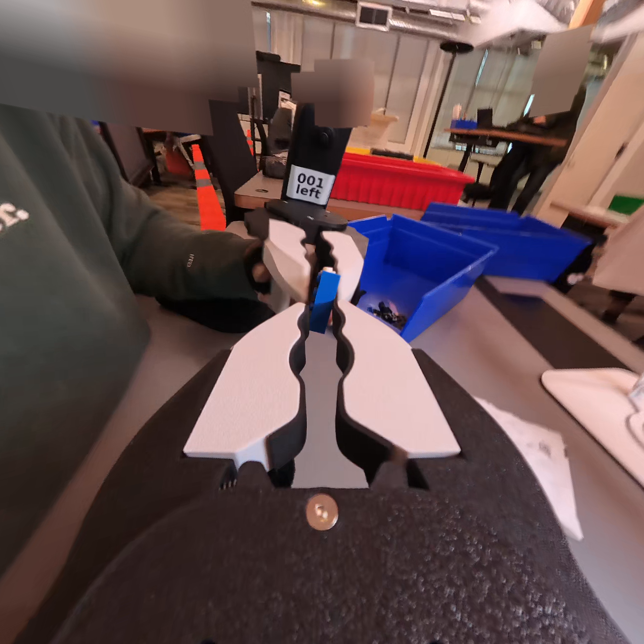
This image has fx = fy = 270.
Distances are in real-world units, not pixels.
1. What's the distance between pixel x=247, y=318 and pixel x=456, y=367? A rough figure will do. Spell it out.
twenty-nine centimetres
2. Pixel x=40, y=270: more than 9 centimetres from the lens or not? Answer yes or no.
yes
3. how far away is pixel x=67, y=517 from the camera in this shot
A rough figure will do. Spell it out.
eighteen centimetres
4. camera to pixel x=521, y=19 distance pls
A rough figure will do. Spell it out.
three hundred eighty-nine centimetres
5. Depth reading at pixel x=456, y=367? A rough figure will do. Spell it out.
thirty-five centimetres
6. distance camera pixel x=630, y=150
A rough figure will do. Spell it out.
three hundred fifty centimetres
7. Depth to pixel x=247, y=318, please. A rough figure will do. Spell it out.
thirty-six centimetres
8. is pixel x=505, y=591 closer than 2 centimetres to the camera
Answer yes or no.
no
